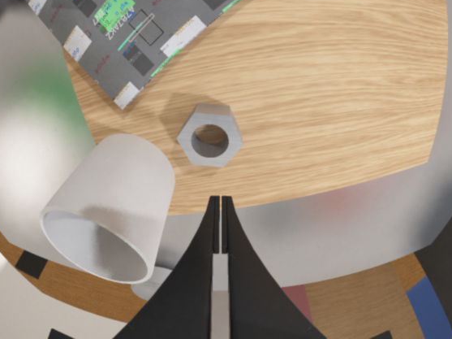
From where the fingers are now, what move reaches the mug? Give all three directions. left 56 mm, down 0 mm, back 6 mm
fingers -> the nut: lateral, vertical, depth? left 11 mm, up 2 mm, forward 51 mm
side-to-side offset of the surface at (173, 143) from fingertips left 38 mm
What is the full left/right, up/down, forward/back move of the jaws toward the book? left 52 mm, up 103 mm, forward 47 mm
